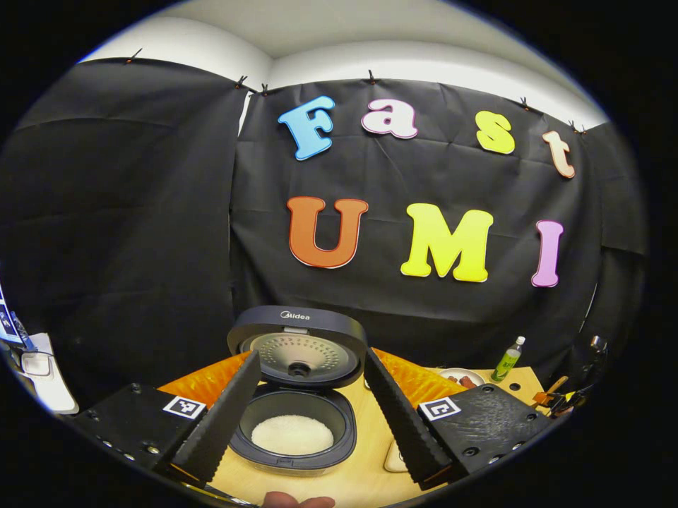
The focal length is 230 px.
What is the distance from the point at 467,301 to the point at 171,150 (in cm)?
122.8

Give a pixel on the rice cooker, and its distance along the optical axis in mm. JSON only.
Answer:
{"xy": [294, 395], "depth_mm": 346}

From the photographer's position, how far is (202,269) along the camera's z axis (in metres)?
0.746

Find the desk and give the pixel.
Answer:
(358,480)

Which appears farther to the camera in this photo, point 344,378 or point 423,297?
point 423,297

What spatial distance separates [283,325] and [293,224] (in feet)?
2.156

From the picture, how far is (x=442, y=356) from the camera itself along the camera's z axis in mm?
733

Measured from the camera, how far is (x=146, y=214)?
52.7 cm

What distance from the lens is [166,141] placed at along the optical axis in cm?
51.9

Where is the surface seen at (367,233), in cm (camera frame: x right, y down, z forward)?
(10.3, -8.2, 80.3)

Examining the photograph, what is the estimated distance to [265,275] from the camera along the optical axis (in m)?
0.863

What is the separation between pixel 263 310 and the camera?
0.854 ft

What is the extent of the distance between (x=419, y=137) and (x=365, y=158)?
9.55 inches

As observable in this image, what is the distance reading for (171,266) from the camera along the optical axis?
2.071 feet

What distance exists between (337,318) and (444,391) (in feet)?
0.640

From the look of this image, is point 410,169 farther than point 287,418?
Yes

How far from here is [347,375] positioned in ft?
1.107

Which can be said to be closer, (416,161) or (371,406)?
(371,406)

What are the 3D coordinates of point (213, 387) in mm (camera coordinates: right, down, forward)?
(-60, 75, 79)
